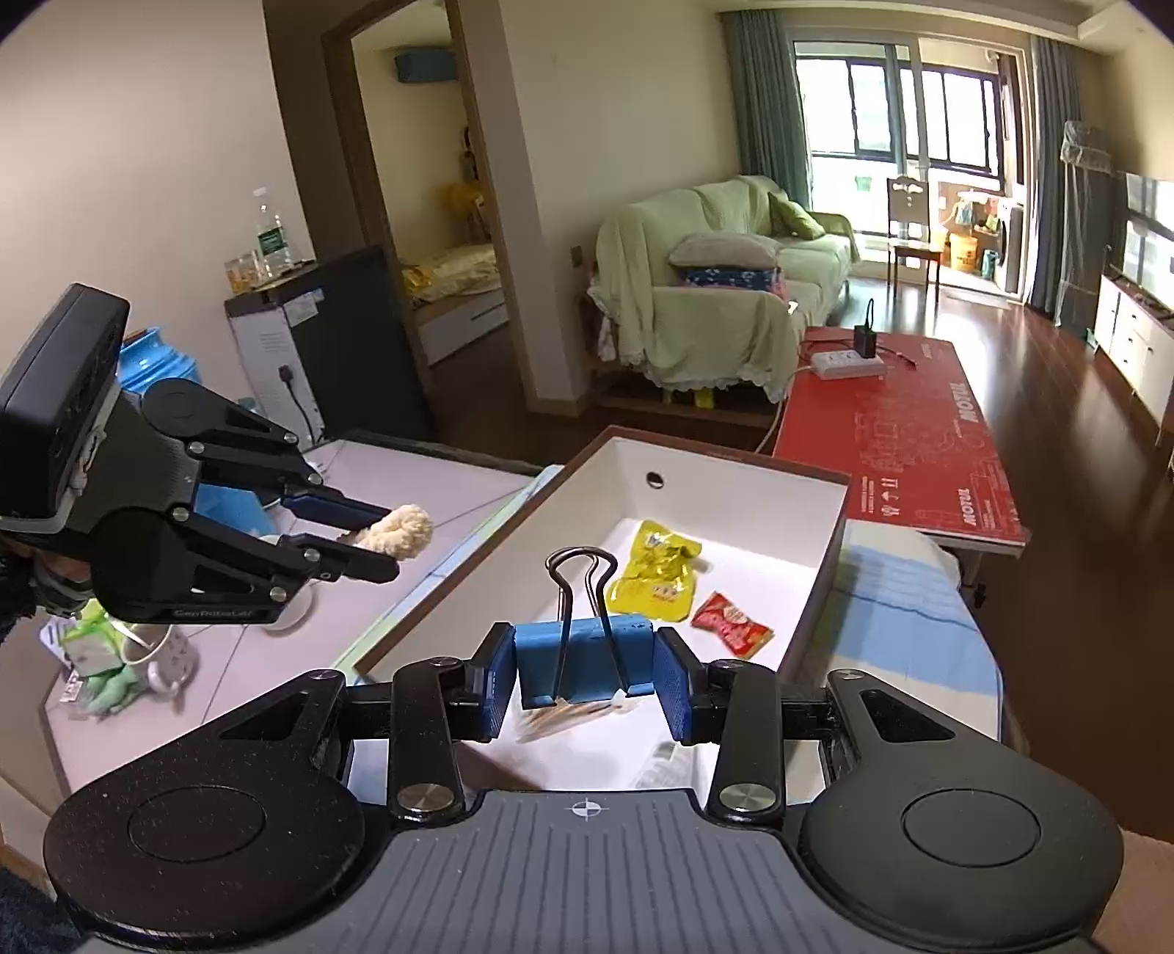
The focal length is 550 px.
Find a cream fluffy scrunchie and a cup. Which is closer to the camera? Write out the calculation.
Cream fluffy scrunchie: at (396, 529), depth ≈ 23.5 cm
Cup: at (166, 657), depth ≈ 46.5 cm
Compare the depths: 23.5 < 46.5
Closer to the camera: cream fluffy scrunchie
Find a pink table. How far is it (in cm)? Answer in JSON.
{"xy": [257, 660], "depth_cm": 51.6}
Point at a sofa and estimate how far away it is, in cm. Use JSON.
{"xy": [704, 293], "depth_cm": 194.1}
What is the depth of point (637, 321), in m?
2.166
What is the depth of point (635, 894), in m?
0.043
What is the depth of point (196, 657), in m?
0.526
